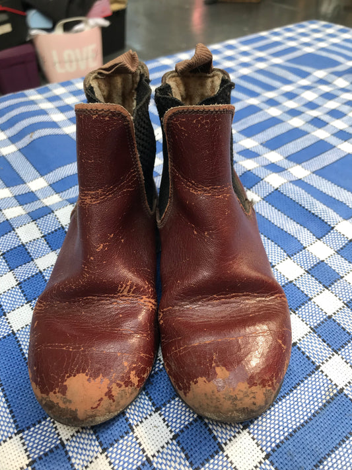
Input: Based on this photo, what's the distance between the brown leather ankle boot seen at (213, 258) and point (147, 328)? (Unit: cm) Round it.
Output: 5 centimetres
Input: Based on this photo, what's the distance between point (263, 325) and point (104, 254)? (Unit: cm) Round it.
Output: 9 centimetres
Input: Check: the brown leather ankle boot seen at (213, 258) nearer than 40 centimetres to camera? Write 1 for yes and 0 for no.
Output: 1
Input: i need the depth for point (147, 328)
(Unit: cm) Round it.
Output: 24 centimetres
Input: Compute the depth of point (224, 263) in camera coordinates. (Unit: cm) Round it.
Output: 24 centimetres
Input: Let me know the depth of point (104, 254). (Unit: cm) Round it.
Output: 25 centimetres
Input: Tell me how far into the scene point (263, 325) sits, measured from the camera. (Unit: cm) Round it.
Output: 24 centimetres
